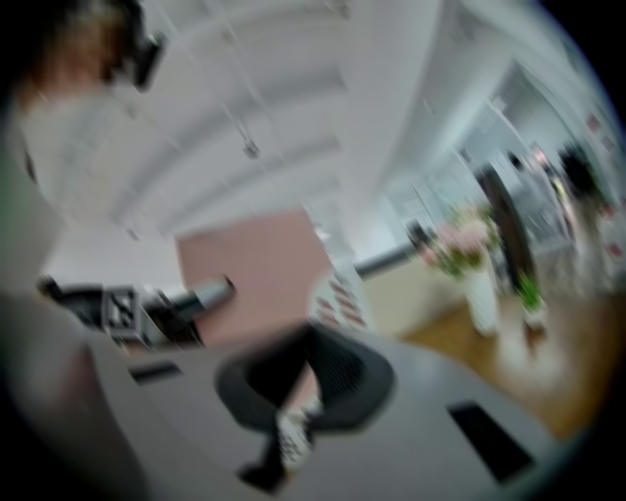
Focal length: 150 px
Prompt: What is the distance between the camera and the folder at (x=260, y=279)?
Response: roughly 20 cm

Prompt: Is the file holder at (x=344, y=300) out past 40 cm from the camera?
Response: no

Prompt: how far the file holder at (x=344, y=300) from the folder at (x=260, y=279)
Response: roughly 13 cm

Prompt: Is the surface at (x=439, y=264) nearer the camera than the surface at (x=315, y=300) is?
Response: no

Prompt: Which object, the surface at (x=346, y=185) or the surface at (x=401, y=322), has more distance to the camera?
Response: the surface at (x=346, y=185)

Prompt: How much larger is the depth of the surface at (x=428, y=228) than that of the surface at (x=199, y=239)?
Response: roughly 316 cm

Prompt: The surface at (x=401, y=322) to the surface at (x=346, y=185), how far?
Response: roughly 370 cm

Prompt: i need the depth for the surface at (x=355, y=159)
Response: roughly 259 cm

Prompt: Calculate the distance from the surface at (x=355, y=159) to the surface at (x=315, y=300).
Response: roughly 311 cm

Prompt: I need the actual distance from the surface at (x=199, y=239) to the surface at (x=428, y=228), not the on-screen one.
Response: roughly 457 cm

